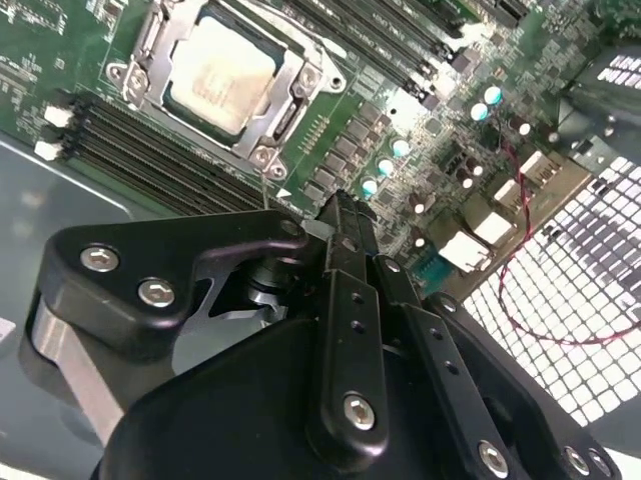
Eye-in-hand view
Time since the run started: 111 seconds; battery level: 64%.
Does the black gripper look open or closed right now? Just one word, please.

Closed

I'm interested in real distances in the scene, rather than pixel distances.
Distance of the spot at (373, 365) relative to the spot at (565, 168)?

17.2 centimeters

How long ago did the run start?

111 seconds ago

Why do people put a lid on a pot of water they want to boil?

A lid keeps the heat in so the water boils faster.

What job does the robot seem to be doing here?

It seems to be working on the inside of a computer, around its circuit board.

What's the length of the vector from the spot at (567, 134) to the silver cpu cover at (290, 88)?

14.0 centimeters

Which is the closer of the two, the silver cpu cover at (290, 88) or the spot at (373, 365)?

The spot at (373, 365)

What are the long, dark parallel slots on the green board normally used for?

They normally hold a computer's memory modules.

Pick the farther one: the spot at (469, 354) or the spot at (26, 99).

The spot at (26, 99)

